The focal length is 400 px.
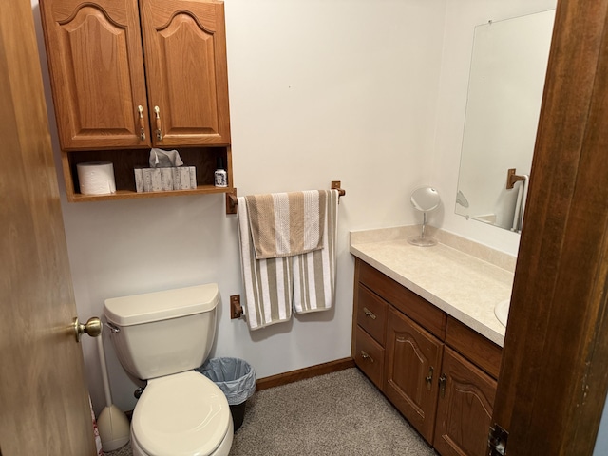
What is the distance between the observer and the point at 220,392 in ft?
5.63

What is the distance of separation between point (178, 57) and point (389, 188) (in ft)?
4.33

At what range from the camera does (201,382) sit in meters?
1.78

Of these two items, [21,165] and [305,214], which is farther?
[305,214]

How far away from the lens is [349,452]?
1902 millimetres

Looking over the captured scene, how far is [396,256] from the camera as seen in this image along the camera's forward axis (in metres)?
2.14

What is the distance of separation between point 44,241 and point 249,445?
60.7 inches

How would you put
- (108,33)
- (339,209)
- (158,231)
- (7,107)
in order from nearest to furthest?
(7,107) < (108,33) < (158,231) < (339,209)

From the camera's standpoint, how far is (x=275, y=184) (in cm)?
206

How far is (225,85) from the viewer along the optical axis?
5.40ft

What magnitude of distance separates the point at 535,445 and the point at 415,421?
1.50 metres

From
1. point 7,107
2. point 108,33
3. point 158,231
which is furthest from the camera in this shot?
point 158,231

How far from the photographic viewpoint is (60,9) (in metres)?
1.38

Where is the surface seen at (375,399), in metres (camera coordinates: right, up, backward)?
(0.40, -0.95, -2.25)

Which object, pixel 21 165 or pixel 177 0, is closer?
pixel 21 165

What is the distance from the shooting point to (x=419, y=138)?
7.58 feet

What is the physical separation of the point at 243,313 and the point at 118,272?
0.66 meters

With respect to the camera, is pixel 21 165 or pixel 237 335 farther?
pixel 237 335

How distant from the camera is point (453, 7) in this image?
83.8 inches

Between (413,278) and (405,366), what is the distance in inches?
18.3

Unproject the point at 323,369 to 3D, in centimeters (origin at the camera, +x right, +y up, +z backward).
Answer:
(12, -86, -246)

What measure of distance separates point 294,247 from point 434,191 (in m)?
0.87

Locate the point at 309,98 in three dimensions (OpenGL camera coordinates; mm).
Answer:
(26, 648, -2020)
